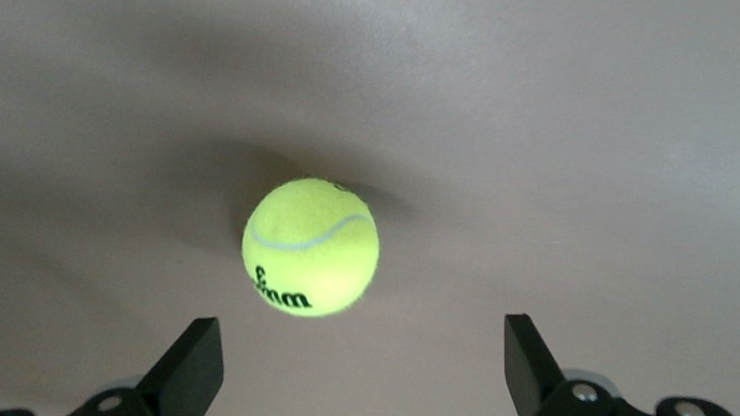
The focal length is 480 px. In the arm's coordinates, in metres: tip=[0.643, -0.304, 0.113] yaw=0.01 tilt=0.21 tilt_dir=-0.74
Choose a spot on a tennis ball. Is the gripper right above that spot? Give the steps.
Tennis ball: at (310, 237)
Going straight down, the gripper lands at: (349, 244)
Offset right in the image ≈ -0.018 m
Offset up in the image ≈ 0.006 m
Image right, in the arm's axes = (cos(yaw), sin(yaw)) = (cos(0.01), sin(0.01)) = (1.000, 0.010)
Image up, in the arm's axes = (-sin(yaw), cos(yaw)) = (-0.010, 1.000)
Move = offset right · image right + offset up · image up = -0.018 · (1.000, 0.010) + 0.006 · (-0.010, 1.000) = (-0.018, 0.006) m
Target = tip + move = (0.643, -0.304) + (-0.018, 0.006) = (0.625, -0.298) m
Length of the move = √((-0.018)² + 0.006²) = 0.019 m
Lined up (within 0.02 m)? 0.019 < 0.02, so yes
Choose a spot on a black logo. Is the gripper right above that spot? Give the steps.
Black logo: at (288, 299)
Going straight down, the gripper lands at: (349, 244)
Offset right in the image ≈ -0.029 m
Offset up in the image ≈ -0.024 m
Image right, in the arm's axes = (cos(yaw), sin(yaw)) = (cos(0.01), sin(0.01)) = (1.000, 0.010)
Image up, in the arm's axes = (-sin(yaw), cos(yaw)) = (-0.010, 1.000)
Move = offset right · image right + offset up · image up = -0.029 · (1.000, 0.010) + (-0.024) · (-0.010, 1.000) = (-0.029, -0.024) m
Target = tip + move = (0.643, -0.304) + (-0.029, -0.024) = (0.614, -0.328) m
Length of the move = √((-0.029)² + (-0.024)²) = 0.038 m
Lined up (within 0.02 m)? 0.038 ≥ 0.02, so no
